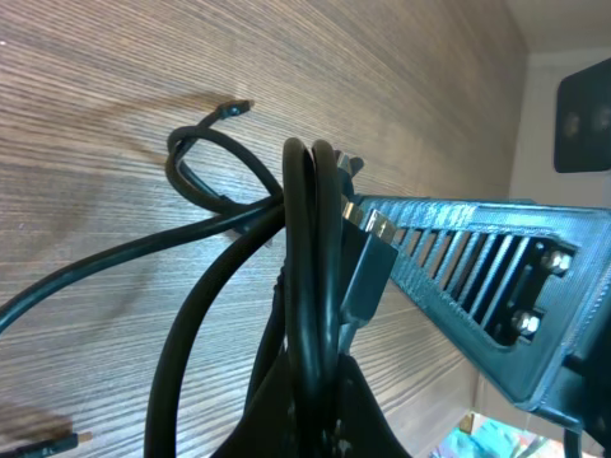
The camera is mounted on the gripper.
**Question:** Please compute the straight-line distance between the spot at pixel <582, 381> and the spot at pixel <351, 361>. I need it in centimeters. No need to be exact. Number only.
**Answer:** 8

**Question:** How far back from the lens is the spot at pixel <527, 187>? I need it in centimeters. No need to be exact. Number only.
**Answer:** 85

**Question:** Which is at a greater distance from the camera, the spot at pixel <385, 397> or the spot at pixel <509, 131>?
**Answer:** spot at pixel <509, 131>

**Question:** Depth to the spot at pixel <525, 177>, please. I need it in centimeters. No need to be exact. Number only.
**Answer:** 85

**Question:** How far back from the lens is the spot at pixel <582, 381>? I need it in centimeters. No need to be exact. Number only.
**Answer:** 12

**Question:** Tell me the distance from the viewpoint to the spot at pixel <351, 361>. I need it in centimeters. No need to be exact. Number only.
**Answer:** 9

